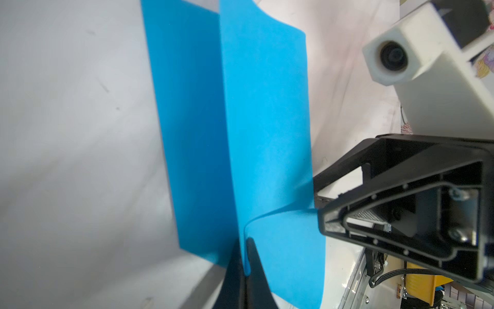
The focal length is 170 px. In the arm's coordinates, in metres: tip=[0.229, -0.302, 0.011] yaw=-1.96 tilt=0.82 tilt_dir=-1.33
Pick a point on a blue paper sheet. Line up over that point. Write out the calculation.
Blue paper sheet: pixel (261, 114)
Spot straight below the gripper: (236, 245)
Gap right in the picture ≈ 0.005 m
Gap up in the picture ≈ 0.069 m
Picture right, in the arm's axes = (cos(yaw), sin(yaw)) = (cos(-1.96), sin(-1.96)) = (-0.379, -0.925)
Picture up, in the arm's axes = (-sin(yaw), cos(yaw)) = (0.925, -0.379)
Move = gap right · picture right + gap up · picture up = 0.005 · (-0.379, -0.925) + 0.069 · (0.925, -0.379) = (0.062, -0.031) m
Target = tip + move = (0.229, -0.302) + (0.062, -0.031) = (0.291, -0.333) m
Length of the move = √(0.062² + (-0.031)²) = 0.069 m
Already lined up (within 0.02 m)? 0.069 ≥ 0.02, so no
